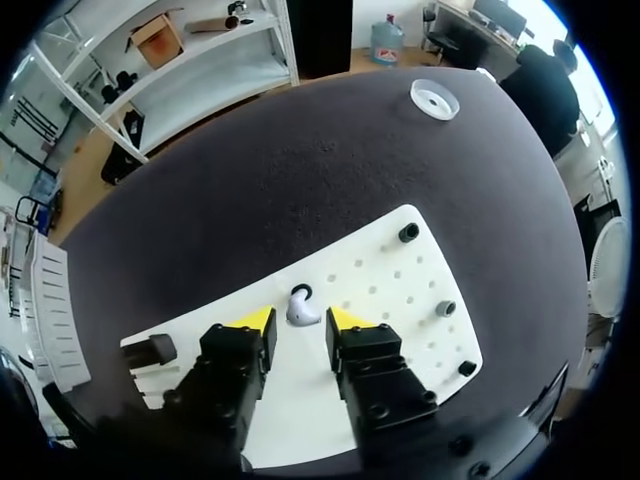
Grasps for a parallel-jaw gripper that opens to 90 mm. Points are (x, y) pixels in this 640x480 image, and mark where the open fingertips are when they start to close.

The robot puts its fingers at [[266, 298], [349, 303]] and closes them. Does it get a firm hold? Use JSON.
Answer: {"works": true}

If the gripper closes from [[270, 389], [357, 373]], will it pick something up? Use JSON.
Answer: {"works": false, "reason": "misses"}

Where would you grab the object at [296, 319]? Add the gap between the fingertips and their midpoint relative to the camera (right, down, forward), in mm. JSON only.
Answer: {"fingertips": [[281, 285], [332, 329]], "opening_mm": 41, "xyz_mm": [-1, 45, 123]}

